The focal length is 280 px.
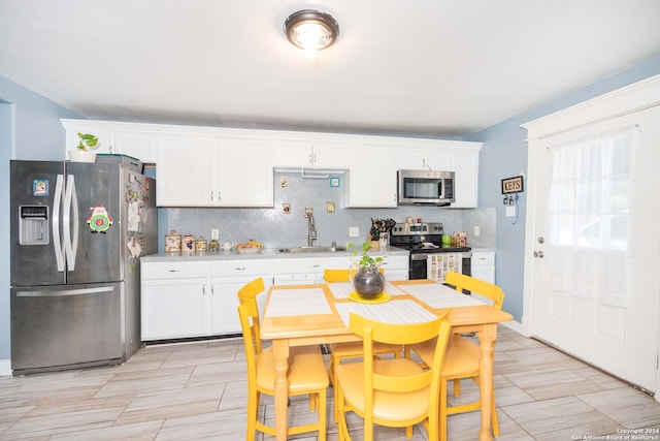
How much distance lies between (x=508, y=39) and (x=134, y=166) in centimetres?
333

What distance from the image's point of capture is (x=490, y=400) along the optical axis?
153 centimetres

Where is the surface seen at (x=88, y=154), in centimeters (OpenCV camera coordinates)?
(-205, -56, 239)

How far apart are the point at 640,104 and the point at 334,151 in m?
2.56

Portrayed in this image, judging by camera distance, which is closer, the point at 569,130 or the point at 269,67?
the point at 269,67

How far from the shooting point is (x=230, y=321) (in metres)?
2.93

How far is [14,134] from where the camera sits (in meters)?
2.30

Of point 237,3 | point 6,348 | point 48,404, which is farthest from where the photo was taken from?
point 6,348

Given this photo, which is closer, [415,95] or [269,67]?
[269,67]

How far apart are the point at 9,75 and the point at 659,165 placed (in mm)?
4868

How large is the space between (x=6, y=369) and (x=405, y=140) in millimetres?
4370

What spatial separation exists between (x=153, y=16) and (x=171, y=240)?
7.40 ft

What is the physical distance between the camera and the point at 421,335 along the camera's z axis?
117 centimetres

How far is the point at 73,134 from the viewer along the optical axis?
112 inches

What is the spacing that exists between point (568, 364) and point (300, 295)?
8.10 ft

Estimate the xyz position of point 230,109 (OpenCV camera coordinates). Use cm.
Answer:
(-103, -115, 293)

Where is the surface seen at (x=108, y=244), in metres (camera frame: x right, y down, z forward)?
(-1.88, 0.20, 2.39)

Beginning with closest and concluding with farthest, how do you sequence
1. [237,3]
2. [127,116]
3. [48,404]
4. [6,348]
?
[237,3] → [48,404] → [6,348] → [127,116]

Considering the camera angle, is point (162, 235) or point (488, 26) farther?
point (162, 235)

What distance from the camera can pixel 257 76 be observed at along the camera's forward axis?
88.0 inches

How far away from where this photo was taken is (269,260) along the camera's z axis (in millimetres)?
3012

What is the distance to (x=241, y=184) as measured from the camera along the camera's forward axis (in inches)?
125

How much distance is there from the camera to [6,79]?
2225mm
